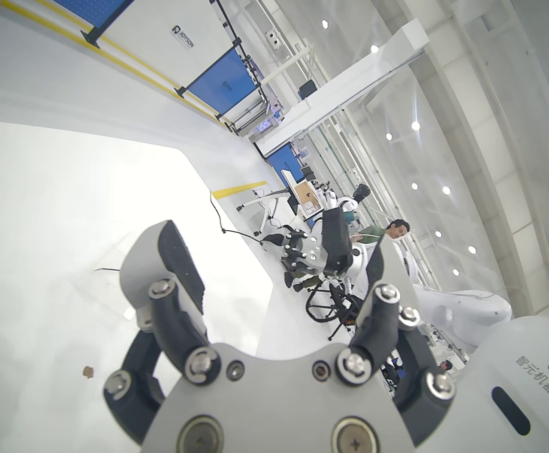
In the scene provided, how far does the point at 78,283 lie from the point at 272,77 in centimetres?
598.5

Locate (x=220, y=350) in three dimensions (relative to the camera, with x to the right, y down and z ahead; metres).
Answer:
(-0.018, 0.038, 0.061)

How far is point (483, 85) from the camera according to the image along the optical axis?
2797 mm

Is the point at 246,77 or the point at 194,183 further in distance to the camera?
the point at 246,77

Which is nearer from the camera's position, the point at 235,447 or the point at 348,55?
the point at 235,447

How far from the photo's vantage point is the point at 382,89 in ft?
15.631

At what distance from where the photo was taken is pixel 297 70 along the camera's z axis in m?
5.116

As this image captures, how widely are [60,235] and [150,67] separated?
10.183ft

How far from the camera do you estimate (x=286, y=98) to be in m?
5.432

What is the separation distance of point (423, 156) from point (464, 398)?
5689 millimetres

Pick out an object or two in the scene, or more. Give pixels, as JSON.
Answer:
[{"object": "zip tie", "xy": [218, 214]}]

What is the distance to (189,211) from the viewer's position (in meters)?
0.566

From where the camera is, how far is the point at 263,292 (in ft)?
2.268

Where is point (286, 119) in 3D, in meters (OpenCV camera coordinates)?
(0.178, -2.614, 4.957)

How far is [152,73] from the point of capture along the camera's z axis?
7.935 feet

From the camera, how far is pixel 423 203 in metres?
5.349

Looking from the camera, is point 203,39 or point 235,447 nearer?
point 235,447

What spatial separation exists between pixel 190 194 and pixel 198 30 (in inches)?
108.56
